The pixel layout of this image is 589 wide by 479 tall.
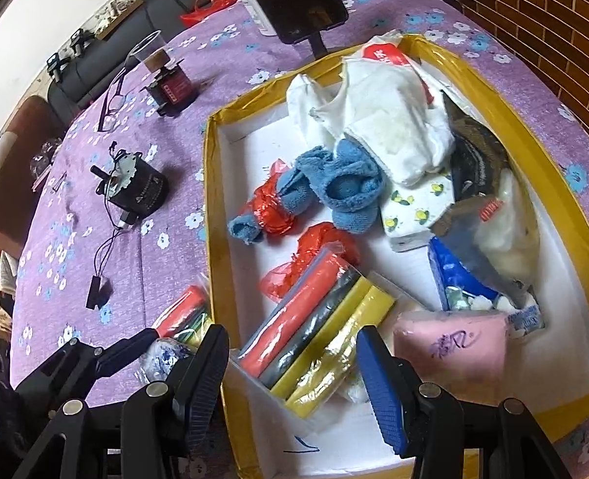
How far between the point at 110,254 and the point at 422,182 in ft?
1.101

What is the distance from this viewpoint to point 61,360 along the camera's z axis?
15.9cm

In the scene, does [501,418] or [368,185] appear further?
[368,185]

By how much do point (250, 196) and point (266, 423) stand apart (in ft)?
0.599

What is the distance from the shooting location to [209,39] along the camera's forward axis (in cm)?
48.1

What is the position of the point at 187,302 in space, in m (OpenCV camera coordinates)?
(-0.083, 0.048, 0.220)

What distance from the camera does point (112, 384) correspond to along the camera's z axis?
0.771ft

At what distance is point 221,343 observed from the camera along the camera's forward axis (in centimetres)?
10.6

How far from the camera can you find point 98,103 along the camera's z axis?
620 mm

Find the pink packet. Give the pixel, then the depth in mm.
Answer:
[452,350], 112 mm

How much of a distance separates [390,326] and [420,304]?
2.5 cm

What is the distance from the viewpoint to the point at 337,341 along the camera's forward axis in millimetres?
144

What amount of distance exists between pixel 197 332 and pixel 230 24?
1.892ft

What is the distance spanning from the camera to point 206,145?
0.248 meters

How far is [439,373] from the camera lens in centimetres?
11.3

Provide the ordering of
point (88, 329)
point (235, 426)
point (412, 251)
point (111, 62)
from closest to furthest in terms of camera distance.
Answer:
1. point (235, 426)
2. point (412, 251)
3. point (88, 329)
4. point (111, 62)

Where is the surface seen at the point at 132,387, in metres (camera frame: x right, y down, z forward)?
(-0.152, 0.136, 0.225)
